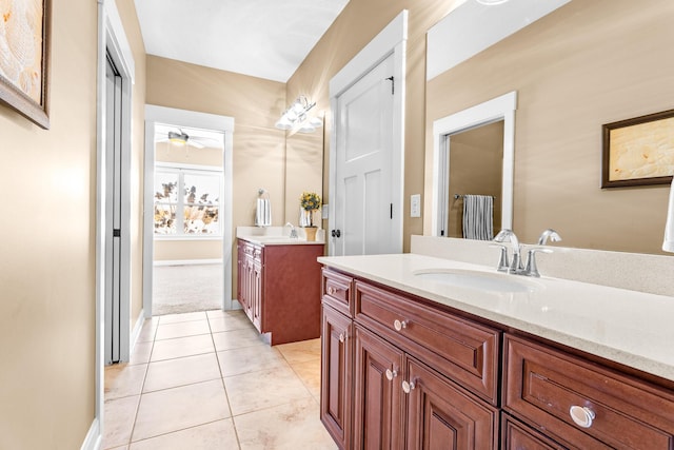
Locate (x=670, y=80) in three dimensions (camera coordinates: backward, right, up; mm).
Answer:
(-861, 885, 383)

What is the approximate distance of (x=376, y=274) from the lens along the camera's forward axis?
3.70 feet

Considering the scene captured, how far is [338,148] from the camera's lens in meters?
2.65

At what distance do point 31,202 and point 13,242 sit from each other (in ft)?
0.49

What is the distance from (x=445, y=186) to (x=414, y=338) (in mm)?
908

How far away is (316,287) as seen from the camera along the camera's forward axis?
275cm

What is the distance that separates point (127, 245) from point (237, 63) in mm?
2220

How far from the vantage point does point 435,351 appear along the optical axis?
87cm

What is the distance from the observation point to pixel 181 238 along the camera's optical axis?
272 inches

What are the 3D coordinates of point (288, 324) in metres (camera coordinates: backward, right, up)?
(-2.67, -0.40, -0.81)

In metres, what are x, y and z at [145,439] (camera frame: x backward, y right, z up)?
(-1.51, -0.89, -1.00)

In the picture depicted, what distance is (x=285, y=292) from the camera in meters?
2.65

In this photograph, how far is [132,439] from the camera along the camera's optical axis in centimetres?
151

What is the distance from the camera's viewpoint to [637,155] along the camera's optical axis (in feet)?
3.03

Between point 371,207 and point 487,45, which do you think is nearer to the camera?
point 487,45

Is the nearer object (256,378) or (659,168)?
(659,168)

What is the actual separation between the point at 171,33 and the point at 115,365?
9.14 ft

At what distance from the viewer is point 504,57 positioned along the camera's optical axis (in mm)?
1307

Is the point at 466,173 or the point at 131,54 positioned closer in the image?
the point at 466,173

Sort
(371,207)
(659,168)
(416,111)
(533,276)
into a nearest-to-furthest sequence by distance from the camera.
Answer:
(659,168) < (533,276) < (416,111) < (371,207)

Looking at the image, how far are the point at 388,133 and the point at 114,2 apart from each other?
1699mm

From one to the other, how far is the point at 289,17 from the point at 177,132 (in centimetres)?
359

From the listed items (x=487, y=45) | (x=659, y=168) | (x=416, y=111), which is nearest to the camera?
(x=659, y=168)
